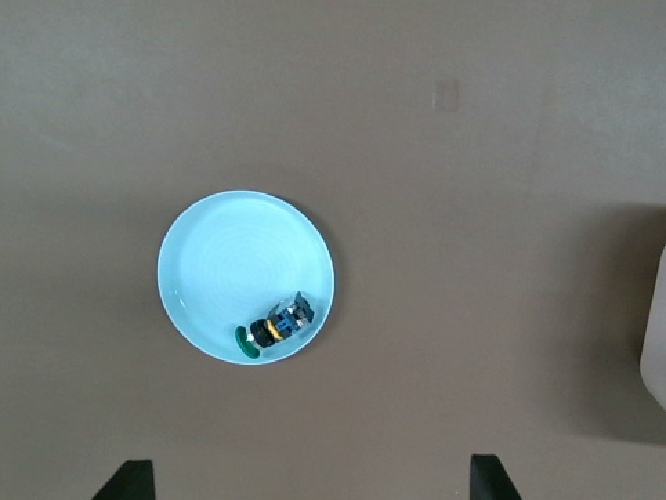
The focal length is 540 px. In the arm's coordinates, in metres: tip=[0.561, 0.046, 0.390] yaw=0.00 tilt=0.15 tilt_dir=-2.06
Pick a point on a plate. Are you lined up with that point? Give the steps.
Plate: pixel (242, 249)
Where the gripper would land: (368, 240)
Error right in the picture ≈ -0.131 m
Error up in the picture ≈ -0.008 m
Picture right, in the arm's axes = (cos(yaw), sin(yaw)) = (cos(0.00), sin(0.00)) = (1.000, 0.000)
Picture up, in the arm's axes = (-sin(yaw), cos(yaw)) = (0.000, 1.000)
Move = error right · picture right + error up · picture up = -0.131 · (1.000, 0.000) + (-0.008) · (0.000, 1.000) = (-0.131, -0.008) m
Goal = tip + move = (0.561, 0.046) + (-0.131, -0.008) = (0.430, 0.038) m
Length of the move = √((-0.131)² + (-0.008)²) = 0.131 m
Lined up (within 0.02 m)? 0.131 ≥ 0.02, so no
